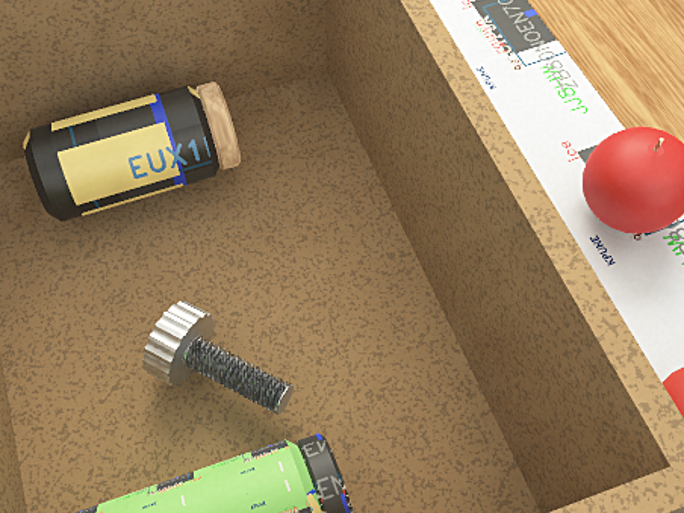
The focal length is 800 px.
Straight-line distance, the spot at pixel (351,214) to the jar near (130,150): 0.152 m.
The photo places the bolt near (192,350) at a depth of 0.461 m.
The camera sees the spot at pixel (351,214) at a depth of 0.547 m.
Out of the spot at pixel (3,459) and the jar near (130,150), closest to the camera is the spot at pixel (3,459).
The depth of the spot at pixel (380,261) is 0.529 m.
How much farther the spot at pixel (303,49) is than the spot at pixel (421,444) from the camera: 0.118 m.
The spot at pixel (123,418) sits 0.473 m from the camera.
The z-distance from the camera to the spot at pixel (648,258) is 0.534 m.
